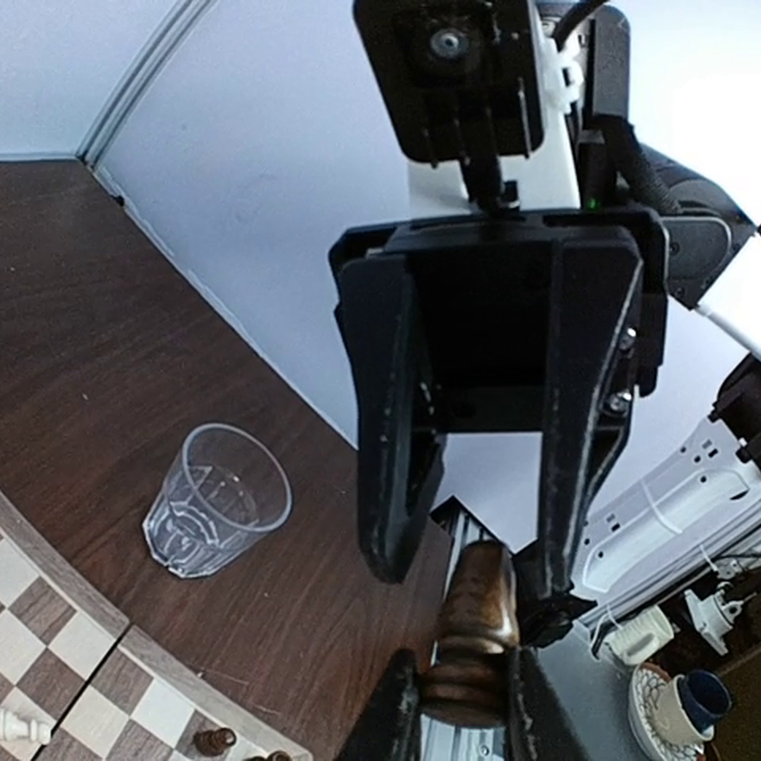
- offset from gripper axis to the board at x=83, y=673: Left: 201 mm, then down: 133 mm.
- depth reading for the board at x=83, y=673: 209 mm.
